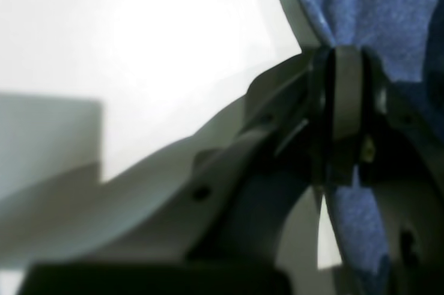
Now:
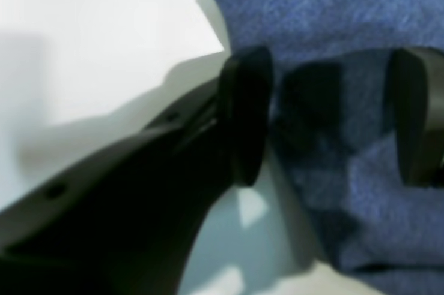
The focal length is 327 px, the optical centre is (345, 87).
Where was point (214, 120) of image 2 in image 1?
on the gripper
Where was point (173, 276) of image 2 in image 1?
on the gripper
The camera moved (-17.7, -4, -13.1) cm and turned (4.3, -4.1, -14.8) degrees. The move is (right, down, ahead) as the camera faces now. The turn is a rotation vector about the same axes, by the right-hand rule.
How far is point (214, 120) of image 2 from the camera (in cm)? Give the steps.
Match in image 1: it moves with the camera, so can't triangulate
Depth by eye ≈ 8.1 cm
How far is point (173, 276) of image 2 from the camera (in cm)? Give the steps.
Match in image 1: it moves with the camera, so can't triangulate
Depth by eye ≈ 7.4 cm
